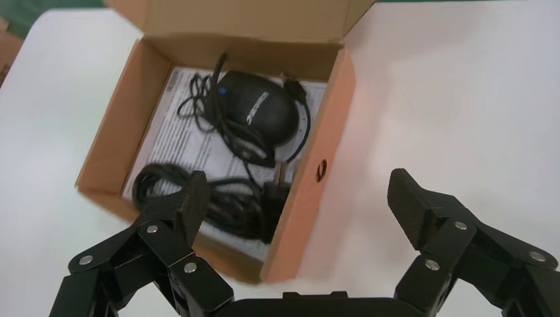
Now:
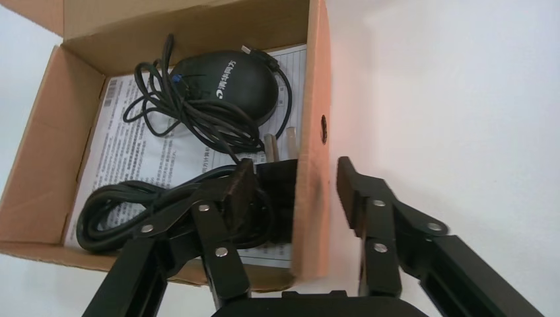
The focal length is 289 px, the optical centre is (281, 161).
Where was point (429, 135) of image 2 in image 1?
[458, 161]
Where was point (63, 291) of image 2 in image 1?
hidden
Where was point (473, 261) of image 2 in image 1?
on the gripper
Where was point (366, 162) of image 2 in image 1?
hidden
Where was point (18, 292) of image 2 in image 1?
hidden
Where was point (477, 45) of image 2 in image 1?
[506, 88]
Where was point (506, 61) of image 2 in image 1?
[530, 102]
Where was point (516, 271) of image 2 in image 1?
hidden
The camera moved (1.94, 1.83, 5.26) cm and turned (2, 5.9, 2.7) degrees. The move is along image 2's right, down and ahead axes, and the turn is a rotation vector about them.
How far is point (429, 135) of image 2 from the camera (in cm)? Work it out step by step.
In image 1: (458, 161)
Lens distortion: small
Without the rotation = (458, 161) rotated by (-2, -5.9, -2.7) degrees = (419, 164)
Parallax in y = 164 - 135 = 29 px
Pixels from centre = 164 - 161 = 3 px
Depth = (focal length * move down - pixels from centre * move ahead) / parallax = (289 * 1.83 - 3 * 5.26) / 29 = (528.87 - 15.78) / 29 = 513.09 / 29 = 17.7 cm
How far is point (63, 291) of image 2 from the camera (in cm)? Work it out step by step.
In image 1: hidden, so can't triangulate
Depth by eye ≈ 24.0 cm
